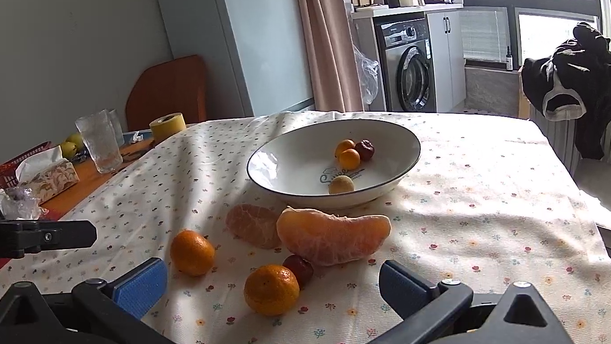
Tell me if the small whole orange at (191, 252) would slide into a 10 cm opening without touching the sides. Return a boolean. True
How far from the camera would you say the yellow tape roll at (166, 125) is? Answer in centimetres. 69.8
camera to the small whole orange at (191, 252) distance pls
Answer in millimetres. 280
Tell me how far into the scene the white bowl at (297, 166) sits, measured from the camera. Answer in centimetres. 43.6
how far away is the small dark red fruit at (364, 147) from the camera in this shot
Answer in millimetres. 402
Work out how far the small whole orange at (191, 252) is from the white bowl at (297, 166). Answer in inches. 8.1
